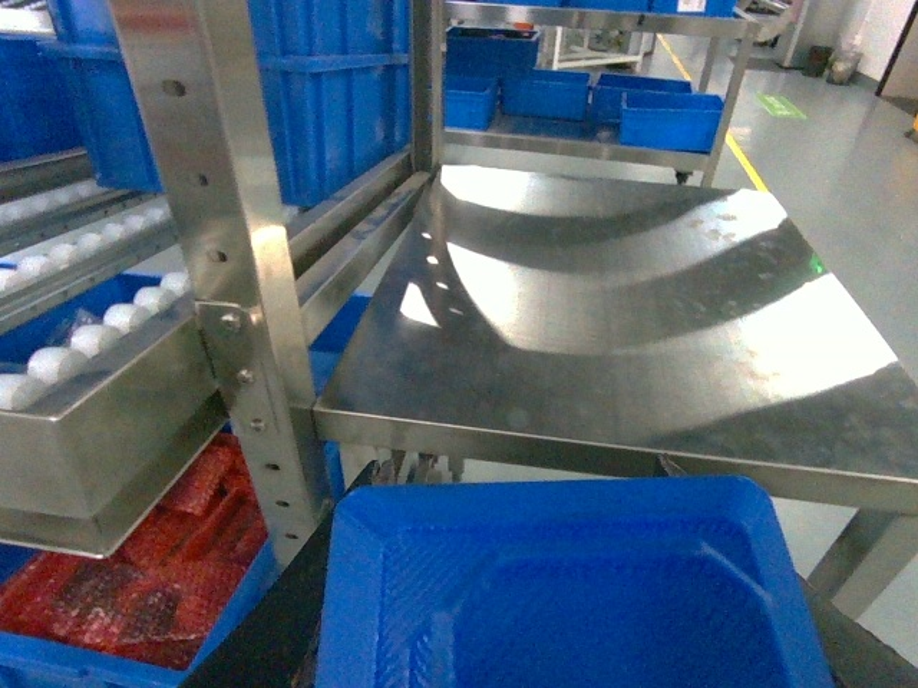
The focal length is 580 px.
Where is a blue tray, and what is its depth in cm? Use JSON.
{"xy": [574, 588], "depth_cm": 6.0}
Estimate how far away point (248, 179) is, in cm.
33.9
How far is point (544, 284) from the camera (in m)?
0.677
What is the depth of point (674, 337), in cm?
59.1
